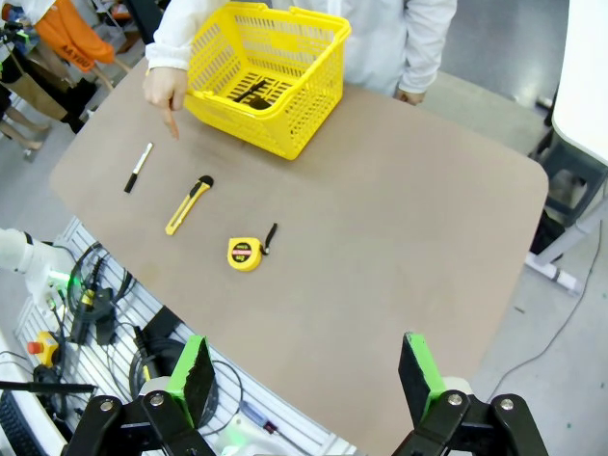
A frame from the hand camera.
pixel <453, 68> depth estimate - 182.0 centimetres
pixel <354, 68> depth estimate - 76.0 centimetres
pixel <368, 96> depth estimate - 70.1 centimetres
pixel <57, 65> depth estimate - 217.7 centimetres
